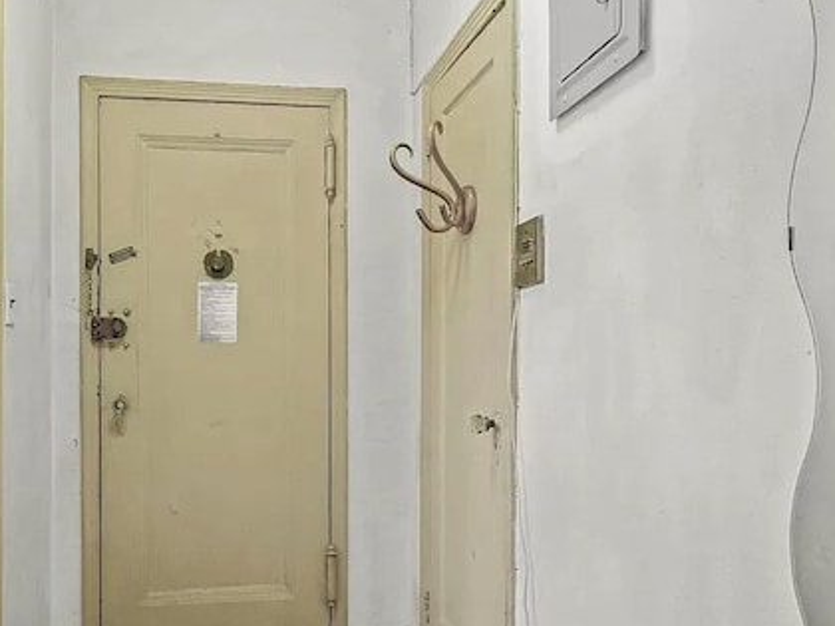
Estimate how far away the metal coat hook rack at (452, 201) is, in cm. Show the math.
Opposite edges: (426, 133), (473, 229)
Physical size ≈ 27.7 cm
Size in the image = √((473 − 426)² + (229 − 133)²) = 107 px
Focal length ≈ 820 px
Depth = focal length × physical size ÷ size in the image = 820 × 27.7 ÷ 107 = 212.3 cm
